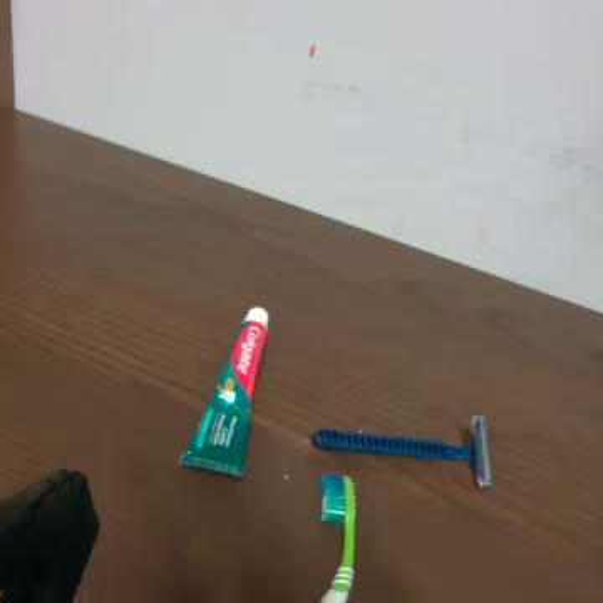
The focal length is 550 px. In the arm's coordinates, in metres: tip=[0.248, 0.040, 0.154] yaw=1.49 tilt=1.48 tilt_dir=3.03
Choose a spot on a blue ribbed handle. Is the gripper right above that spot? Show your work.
Blue ribbed handle: at (329, 438)
Spot straight below the gripper: below the picture
Error right in the picture ~ 0.040 m
Error up in the picture ~ 0.178 m
Picture right, in the arm's axes = (cos(yaw), sin(yaw)) = (cos(1.49), sin(1.49)) = (0.081, 0.997)
Picture up, in the arm's axes = (-sin(yaw), cos(yaw)) = (-0.997, 0.081)
Move = error right * picture right + error up * picture up = 0.040 * (0.081, 0.997) + 0.178 * (-0.997, 0.081) = (-0.174, 0.054) m
New position = tip + move = (0.248, 0.040) + (-0.174, 0.054) = (0.074, 0.094) m
Distance to move = sqrt((-0.174)**2 + 0.054**2) = 0.182 m
Lined up (within 0.02 m)? 0.182 >= 0.02, so no
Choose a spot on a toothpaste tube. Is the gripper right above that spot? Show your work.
Toothpaste tube: at (213, 453)
Spot straight below the gripper: below the picture
Error right in the picture ~ -0.026 m
Error up in the picture ~ 0.146 m
Picture right, in the arm's axes = (cos(yaw), sin(yaw)) = (cos(1.49), sin(1.49)) = (0.081, 0.997)
Picture up, in the arm's axes = (-sin(yaw), cos(yaw)) = (-0.997, 0.081)
Move = error right * picture right + error up * picture up = -0.026 * (0.081, 0.997) + 0.146 * (-0.997, 0.081) = (-0.148, -0.014) m
New position = tip + move = (0.248, 0.040) + (-0.148, -0.014) = (0.100, 0.026) m
Distance to move = sqrt((-0.148)**2 + (-0.014)**2) = 0.149 m
Lined up (within 0.02 m)? 0.149 >= 0.02, so no
